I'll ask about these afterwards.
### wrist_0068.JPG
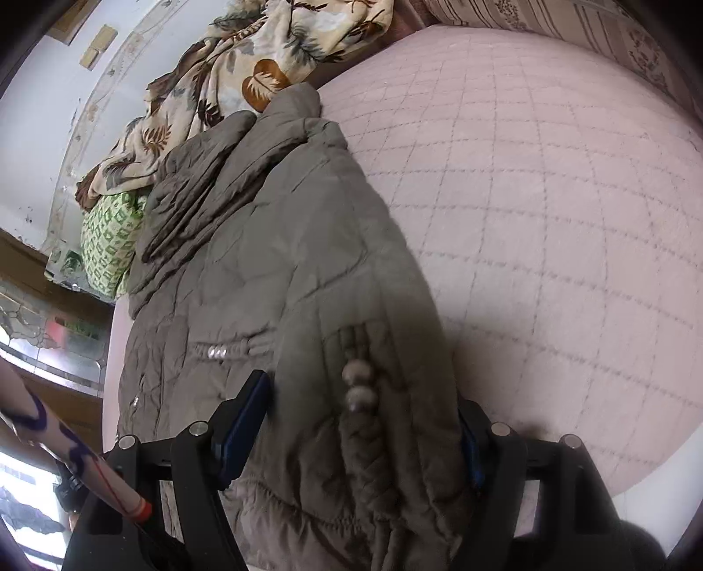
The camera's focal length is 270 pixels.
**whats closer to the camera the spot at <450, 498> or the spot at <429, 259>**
The spot at <450, 498>.

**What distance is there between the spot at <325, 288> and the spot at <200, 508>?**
0.100 m.

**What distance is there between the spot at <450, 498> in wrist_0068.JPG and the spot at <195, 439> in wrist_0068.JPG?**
0.080 m.

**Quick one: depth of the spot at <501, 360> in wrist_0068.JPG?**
0.111 m.

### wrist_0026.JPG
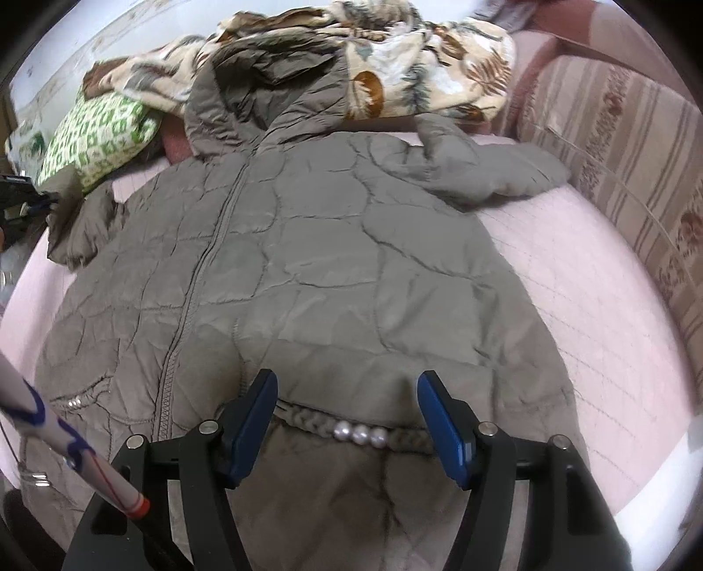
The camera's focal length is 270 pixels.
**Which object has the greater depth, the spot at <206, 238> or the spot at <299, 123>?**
The spot at <299, 123>.

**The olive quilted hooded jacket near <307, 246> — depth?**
0.226 m.

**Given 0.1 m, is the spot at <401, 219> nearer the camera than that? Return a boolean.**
False

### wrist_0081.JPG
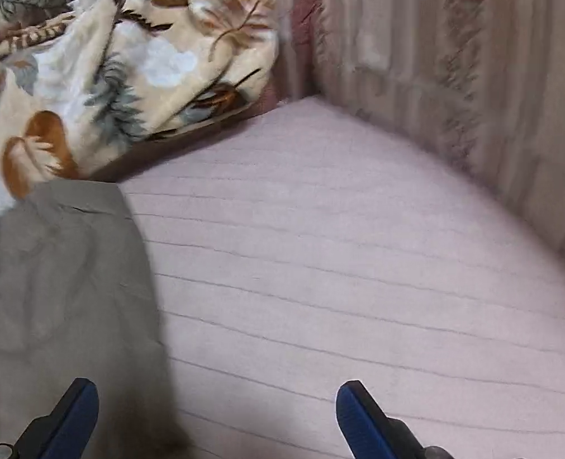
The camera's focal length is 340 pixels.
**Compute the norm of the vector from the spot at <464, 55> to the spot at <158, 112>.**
0.344 m.

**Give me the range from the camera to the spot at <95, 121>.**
0.335 m.

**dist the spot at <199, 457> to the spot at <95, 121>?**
0.351 m.

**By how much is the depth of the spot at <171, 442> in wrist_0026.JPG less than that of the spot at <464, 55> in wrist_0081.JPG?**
0.227 m.

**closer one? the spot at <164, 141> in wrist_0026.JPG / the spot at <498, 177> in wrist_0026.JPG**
The spot at <498, 177> in wrist_0026.JPG.

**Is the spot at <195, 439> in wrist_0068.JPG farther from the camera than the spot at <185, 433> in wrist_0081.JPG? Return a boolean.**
False

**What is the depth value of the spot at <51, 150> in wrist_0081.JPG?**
0.329 m.

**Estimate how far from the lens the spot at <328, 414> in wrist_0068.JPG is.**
0.095 m.

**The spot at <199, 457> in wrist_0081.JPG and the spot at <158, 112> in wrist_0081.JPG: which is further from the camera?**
The spot at <158, 112> in wrist_0081.JPG.

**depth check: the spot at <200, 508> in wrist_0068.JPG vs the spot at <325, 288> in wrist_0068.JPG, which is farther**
The spot at <325, 288> in wrist_0068.JPG.

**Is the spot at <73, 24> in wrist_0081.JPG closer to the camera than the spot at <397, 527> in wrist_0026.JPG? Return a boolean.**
False

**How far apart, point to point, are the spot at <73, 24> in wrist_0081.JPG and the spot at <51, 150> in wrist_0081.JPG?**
0.201 m.

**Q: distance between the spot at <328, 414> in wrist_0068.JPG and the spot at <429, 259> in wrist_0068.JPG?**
0.105 m.

